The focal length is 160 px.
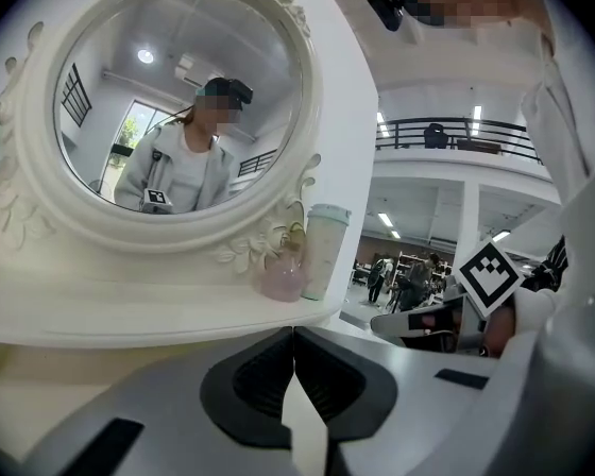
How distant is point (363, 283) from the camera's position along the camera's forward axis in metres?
4.356

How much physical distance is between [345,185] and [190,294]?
53.9cm

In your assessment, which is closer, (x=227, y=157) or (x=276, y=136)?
(x=227, y=157)

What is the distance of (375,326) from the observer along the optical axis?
180 millimetres

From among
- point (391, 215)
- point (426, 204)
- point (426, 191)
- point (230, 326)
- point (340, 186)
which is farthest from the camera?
point (391, 215)

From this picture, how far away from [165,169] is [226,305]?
0.698 feet

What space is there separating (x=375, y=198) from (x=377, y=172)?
110.3 cm

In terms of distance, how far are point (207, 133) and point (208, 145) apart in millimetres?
20

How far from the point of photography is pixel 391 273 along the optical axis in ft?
12.869

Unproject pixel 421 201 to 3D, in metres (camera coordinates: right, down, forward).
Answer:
(2.534, -0.784, 2.816)

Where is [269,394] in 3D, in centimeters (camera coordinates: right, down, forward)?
(-1.6, 8.8, 6.6)

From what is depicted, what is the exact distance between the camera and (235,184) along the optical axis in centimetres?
26.0

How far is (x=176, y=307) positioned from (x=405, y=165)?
2960 millimetres

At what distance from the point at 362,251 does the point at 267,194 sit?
4607 mm

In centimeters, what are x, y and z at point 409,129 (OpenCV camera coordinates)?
(204.4, -202.3, 231.1)

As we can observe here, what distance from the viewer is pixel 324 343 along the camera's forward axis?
7.6 centimetres

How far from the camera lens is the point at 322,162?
401 mm

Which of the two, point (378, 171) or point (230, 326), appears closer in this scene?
point (230, 326)

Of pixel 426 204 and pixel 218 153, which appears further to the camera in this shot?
pixel 426 204

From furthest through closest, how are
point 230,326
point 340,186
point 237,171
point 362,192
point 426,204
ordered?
point 426,204 → point 362,192 → point 340,186 → point 237,171 → point 230,326

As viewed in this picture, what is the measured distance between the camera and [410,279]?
2.125 meters

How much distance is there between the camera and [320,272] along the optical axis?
299 mm

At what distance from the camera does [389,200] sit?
330.9cm
